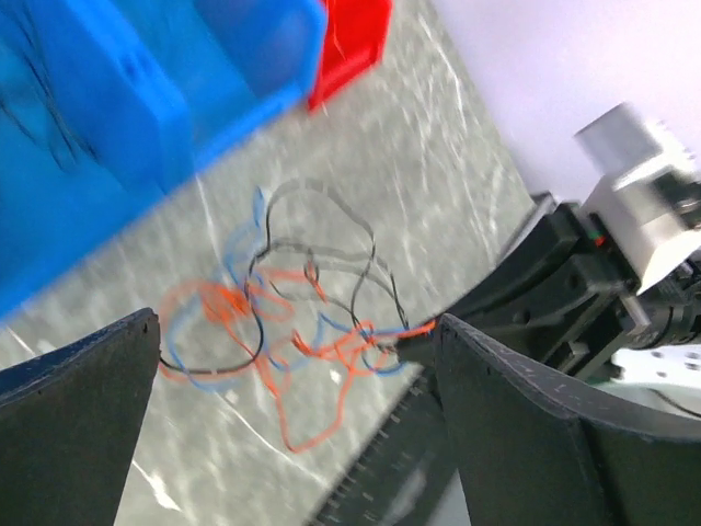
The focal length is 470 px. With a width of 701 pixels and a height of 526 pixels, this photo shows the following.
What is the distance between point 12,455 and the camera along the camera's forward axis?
73mm

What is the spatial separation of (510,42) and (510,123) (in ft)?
0.366

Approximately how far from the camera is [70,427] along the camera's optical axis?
0.298 feet

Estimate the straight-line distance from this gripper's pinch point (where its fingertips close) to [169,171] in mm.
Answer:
194

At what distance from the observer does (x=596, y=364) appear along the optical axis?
271 millimetres

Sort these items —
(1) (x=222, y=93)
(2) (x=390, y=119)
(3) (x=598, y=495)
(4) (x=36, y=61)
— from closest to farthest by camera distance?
(3) (x=598, y=495) → (4) (x=36, y=61) → (1) (x=222, y=93) → (2) (x=390, y=119)

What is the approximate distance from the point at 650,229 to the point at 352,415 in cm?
31.3

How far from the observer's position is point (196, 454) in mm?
357

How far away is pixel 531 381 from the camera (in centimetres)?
9.2

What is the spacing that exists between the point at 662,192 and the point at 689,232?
0.96 inches

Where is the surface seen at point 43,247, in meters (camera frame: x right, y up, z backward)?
(-0.208, 0.011, -0.304)

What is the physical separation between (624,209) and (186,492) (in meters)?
0.343

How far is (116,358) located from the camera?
11.2 cm

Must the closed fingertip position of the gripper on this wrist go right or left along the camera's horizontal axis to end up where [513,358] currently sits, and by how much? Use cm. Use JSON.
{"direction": "right", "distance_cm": 5.3}

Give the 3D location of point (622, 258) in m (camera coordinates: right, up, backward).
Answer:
(0.134, 0.002, -0.243)

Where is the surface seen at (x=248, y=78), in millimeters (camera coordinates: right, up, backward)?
(-92, 166, -419)

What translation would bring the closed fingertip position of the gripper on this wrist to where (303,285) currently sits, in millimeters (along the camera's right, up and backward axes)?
(-27, -3, -291)

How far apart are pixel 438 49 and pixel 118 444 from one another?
61.5cm

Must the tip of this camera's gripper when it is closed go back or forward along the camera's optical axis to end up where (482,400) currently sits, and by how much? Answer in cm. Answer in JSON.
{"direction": "back", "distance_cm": 4.0}

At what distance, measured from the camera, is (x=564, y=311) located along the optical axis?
24.6 centimetres

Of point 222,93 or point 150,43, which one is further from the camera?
point 222,93

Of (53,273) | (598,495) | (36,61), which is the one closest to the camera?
(598,495)

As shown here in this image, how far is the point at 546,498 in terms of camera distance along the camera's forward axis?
3.11 inches

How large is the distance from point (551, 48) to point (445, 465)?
519mm

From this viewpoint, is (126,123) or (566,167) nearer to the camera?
(126,123)

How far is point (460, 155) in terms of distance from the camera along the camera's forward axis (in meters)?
0.614

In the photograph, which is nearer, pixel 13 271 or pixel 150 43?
pixel 13 271
